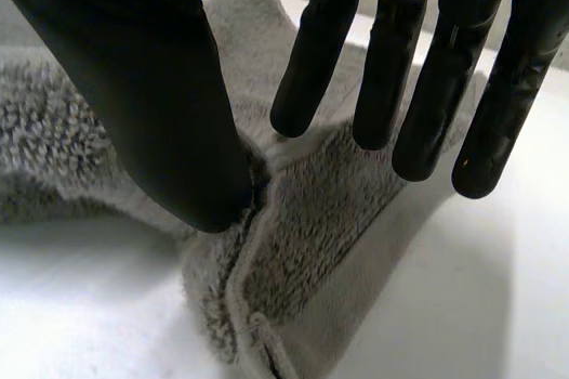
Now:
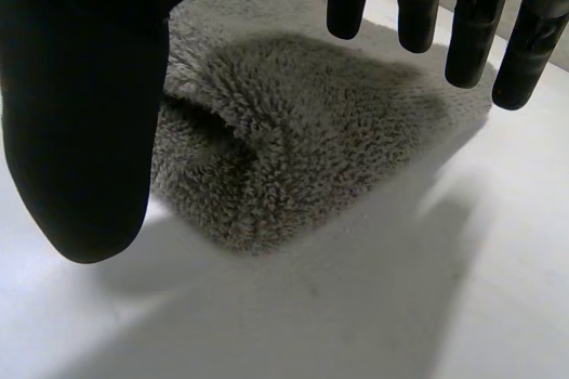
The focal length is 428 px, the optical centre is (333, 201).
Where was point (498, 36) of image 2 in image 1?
hidden
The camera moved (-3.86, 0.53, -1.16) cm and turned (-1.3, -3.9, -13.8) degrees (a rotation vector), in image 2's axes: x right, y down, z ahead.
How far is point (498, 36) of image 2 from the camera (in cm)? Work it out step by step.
Match in image 1: hidden, so can't triangulate
Estimated depth ≈ 60.8 cm
